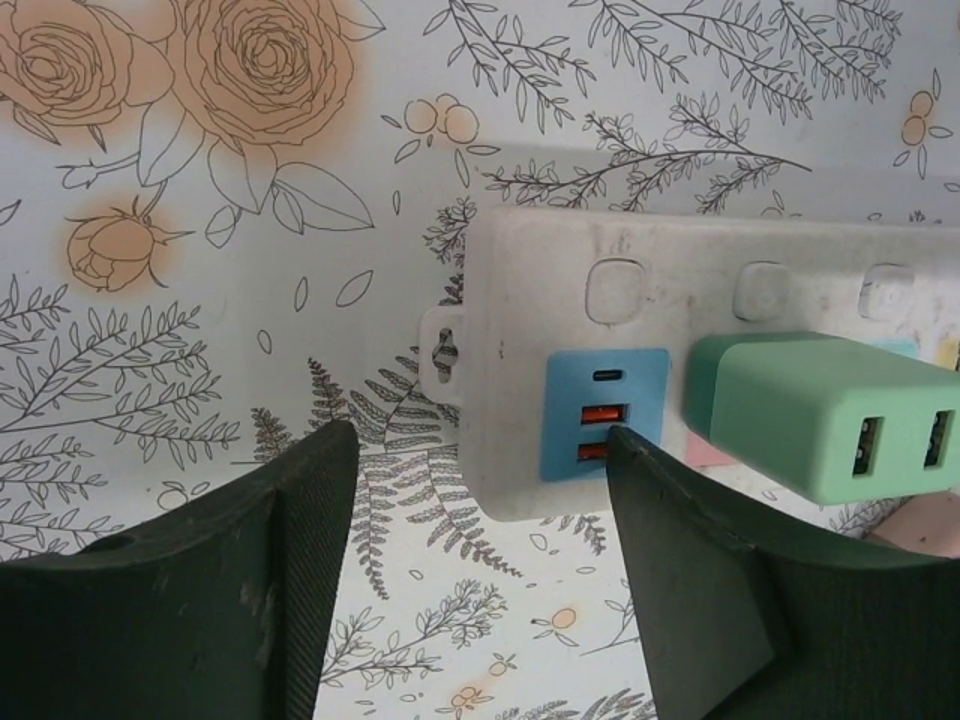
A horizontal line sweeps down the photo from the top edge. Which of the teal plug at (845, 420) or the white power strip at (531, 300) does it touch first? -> the white power strip
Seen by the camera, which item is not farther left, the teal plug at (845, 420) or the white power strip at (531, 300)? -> the teal plug
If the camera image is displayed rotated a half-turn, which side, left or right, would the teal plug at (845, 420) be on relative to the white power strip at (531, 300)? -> left
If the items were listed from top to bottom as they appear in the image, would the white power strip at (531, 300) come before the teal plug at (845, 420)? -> yes
